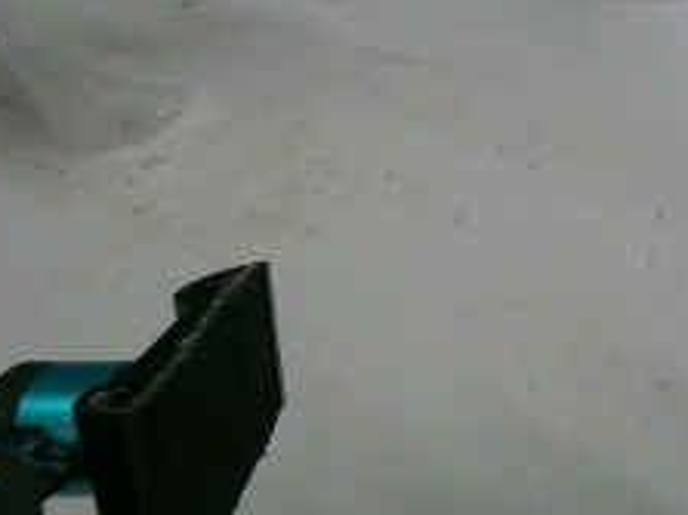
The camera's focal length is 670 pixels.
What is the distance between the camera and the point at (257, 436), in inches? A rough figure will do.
4 inches
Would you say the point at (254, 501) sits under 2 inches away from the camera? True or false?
false
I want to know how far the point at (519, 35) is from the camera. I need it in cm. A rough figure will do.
27 centimetres
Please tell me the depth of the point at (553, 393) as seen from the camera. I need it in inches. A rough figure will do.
6 inches
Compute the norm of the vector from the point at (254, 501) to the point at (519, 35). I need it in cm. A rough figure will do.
21 centimetres
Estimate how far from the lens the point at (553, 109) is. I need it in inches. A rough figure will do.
9 inches
